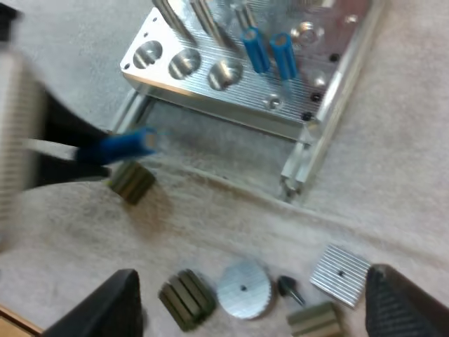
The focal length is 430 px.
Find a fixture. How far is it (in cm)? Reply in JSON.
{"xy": [231, 83], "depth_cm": 44.4}
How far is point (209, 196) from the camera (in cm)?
46.3
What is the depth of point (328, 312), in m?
0.356
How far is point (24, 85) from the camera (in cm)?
18.1
